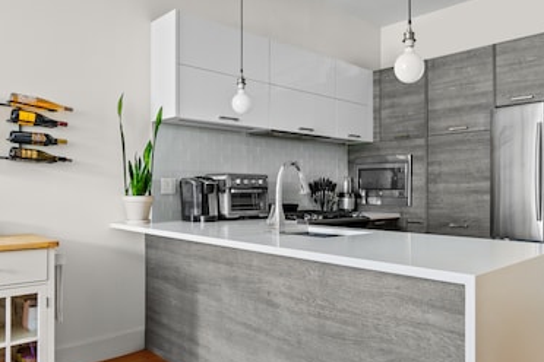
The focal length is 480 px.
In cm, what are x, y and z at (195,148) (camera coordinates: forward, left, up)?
(376, 58, 25)

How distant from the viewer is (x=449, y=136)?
401 cm

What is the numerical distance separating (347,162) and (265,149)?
3.78 feet

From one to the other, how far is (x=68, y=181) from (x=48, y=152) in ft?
0.69

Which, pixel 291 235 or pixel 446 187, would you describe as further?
pixel 446 187

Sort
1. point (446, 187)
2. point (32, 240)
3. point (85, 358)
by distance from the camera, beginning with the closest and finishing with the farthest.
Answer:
point (32, 240), point (85, 358), point (446, 187)

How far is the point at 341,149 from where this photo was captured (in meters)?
4.94

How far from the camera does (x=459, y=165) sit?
3.93 metres

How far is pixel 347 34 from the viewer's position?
4.91m

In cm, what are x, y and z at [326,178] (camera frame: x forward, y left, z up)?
(476, -55, 2)

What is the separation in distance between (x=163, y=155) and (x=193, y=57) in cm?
74

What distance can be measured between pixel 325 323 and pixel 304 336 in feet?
0.51

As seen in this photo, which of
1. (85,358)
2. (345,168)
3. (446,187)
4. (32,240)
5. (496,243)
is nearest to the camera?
(496,243)

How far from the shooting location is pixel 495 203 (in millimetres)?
3679

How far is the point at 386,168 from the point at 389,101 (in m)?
0.65

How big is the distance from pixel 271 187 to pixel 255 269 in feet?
6.56

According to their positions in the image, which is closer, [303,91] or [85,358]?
[85,358]

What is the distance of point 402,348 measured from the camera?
166 cm

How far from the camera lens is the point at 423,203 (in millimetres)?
4195

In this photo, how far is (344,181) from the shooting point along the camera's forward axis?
4.88 m

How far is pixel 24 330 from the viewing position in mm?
2540

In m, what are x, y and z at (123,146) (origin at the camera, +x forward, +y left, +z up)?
(3.33, 0.99, 0.23)

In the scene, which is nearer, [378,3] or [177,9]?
[177,9]
